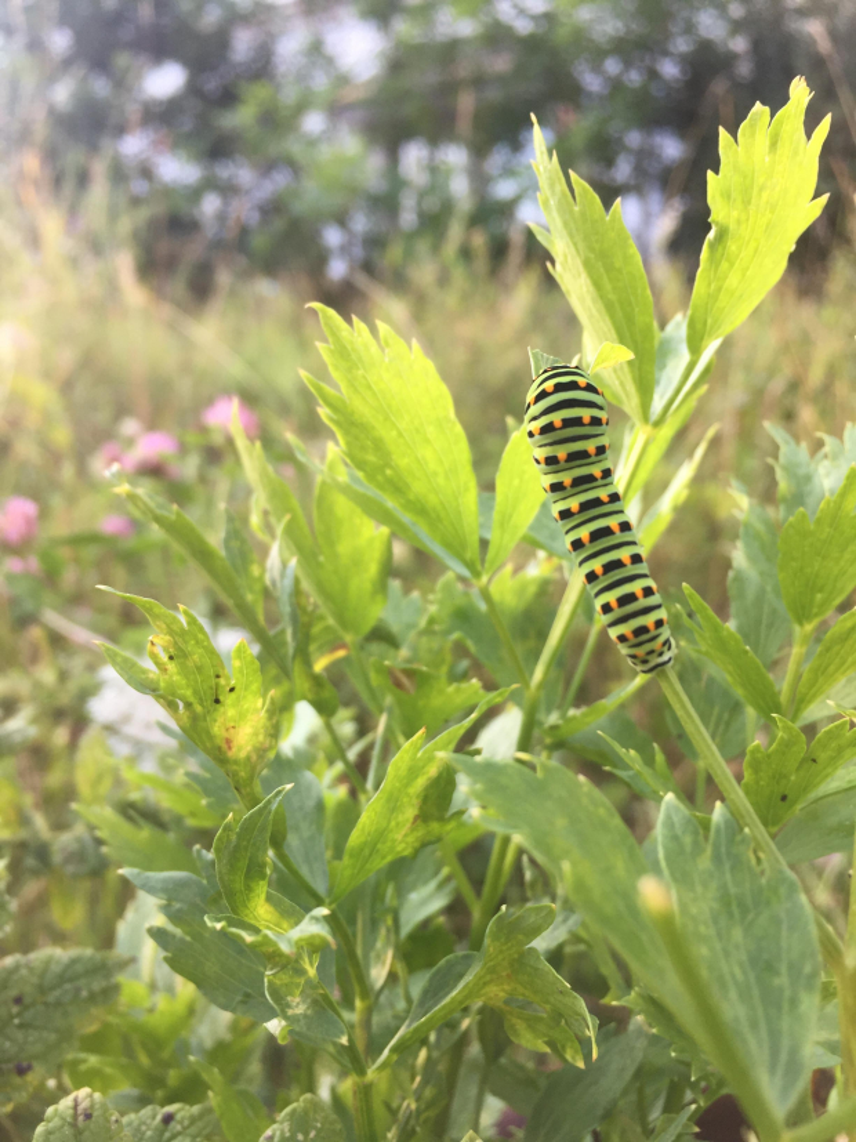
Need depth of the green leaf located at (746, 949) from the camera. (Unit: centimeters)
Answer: about 12.6 cm
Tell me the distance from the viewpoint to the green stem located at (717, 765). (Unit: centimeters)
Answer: about 14.5 cm
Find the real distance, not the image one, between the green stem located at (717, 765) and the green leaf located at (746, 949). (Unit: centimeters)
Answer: about 2.6 cm
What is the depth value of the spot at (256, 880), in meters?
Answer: about 0.145 m
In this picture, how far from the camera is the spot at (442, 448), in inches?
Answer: about 6.8 in
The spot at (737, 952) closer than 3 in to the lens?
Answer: no
